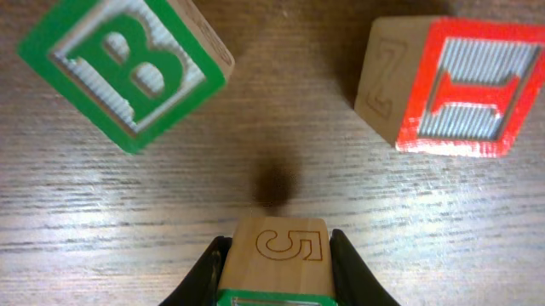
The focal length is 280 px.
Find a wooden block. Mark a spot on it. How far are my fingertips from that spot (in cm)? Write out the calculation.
Where the fingertips would meet: pixel (270, 251), depth: about 9.5 cm
Wooden block: pixel (453, 73), depth: about 5.9 cm
Ahead = object depth - fingertip depth = 5.9 - 9.5 = -3.6 cm
Right of the fingertips: about 4.0 cm
Down from the fingertips: about -5.1 cm
Distance = sqrt(ahead^2 + right^2 + down^2) = sqrt((-3.6)^2 + 4.0^2 + (-5.1)^2) = 7.4 cm
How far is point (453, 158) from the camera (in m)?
0.104
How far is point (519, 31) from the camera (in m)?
0.056
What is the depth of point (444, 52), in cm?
5.8
